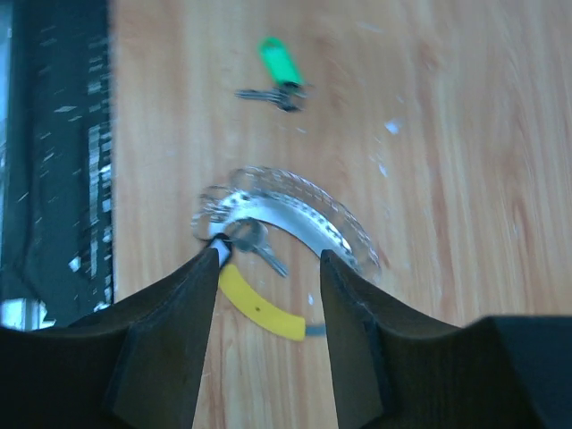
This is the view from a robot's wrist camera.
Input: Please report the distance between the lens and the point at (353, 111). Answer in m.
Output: 0.298m
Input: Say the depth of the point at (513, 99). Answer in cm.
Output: 35.6cm
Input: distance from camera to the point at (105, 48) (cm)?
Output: 24.4cm
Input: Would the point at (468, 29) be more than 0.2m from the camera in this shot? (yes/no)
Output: Yes
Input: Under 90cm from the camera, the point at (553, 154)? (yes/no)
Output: Yes
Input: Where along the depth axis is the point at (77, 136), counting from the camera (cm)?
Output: 23.2cm
